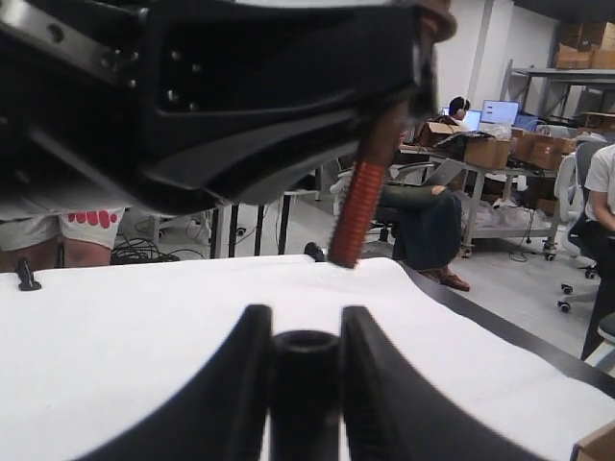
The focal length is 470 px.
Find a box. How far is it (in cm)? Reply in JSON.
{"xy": [490, 153], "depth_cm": 343.7}
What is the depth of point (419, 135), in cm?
379.2
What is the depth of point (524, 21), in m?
5.92
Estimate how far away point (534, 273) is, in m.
3.41
